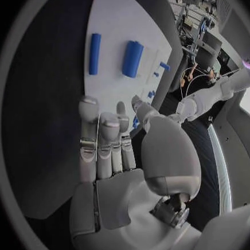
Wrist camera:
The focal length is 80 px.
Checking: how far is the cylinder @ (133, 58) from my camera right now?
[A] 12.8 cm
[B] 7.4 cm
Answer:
[A] 12.8 cm
